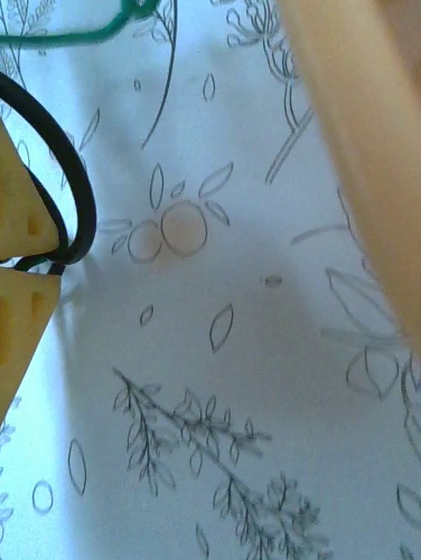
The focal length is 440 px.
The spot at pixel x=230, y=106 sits 101 millimetres from the camera.
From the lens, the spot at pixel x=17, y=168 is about 72 millimetres away.
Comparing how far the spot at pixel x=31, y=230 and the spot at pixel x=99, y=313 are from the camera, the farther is the spot at pixel x=99, y=313.
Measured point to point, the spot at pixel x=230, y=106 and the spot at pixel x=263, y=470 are 80 millimetres apart.
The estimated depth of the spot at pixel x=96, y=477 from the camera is 97 millimetres.
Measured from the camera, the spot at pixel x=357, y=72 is 84 millimetres away.
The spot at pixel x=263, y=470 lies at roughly 88 millimetres from the camera.
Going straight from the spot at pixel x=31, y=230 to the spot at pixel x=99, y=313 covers 30 millimetres.
